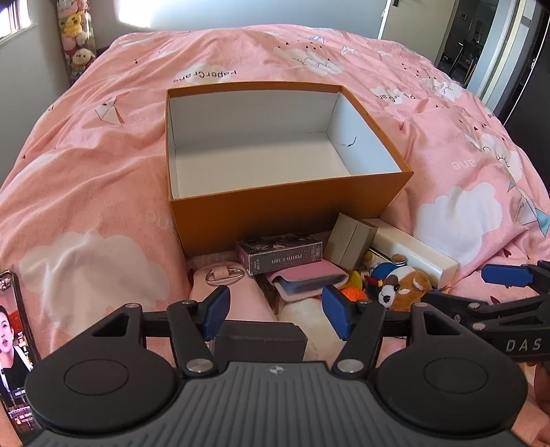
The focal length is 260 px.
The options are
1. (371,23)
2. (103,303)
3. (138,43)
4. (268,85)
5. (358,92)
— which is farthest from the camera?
(371,23)

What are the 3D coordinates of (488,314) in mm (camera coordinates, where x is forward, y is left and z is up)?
(100, -119, -48)

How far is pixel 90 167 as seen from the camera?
266 millimetres

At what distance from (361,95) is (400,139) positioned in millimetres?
306

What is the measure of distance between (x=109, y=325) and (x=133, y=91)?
0.56 m

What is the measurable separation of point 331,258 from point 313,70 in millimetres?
638

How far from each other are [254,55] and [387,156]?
1.699ft

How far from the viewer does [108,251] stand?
19.9 centimetres

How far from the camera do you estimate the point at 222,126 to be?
15.40 inches

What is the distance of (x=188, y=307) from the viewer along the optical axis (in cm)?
9.4

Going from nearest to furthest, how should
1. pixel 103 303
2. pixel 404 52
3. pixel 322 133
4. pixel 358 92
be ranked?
1. pixel 103 303
2. pixel 322 133
3. pixel 358 92
4. pixel 404 52

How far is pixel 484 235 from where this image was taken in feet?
0.81

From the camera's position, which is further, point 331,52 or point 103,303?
point 331,52

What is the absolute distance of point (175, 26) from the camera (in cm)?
136.7

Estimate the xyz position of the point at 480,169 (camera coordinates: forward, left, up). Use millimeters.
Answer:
(301, -323, 95)

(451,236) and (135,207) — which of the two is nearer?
(135,207)

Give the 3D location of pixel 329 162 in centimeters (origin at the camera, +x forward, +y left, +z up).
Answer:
(43.3, -9.4, 11.8)

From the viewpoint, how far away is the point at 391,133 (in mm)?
403

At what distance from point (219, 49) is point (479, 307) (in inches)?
30.95

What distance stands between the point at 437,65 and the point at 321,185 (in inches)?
108.25

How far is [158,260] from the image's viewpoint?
0.24m

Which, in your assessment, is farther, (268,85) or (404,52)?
(404,52)

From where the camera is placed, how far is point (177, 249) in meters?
0.27
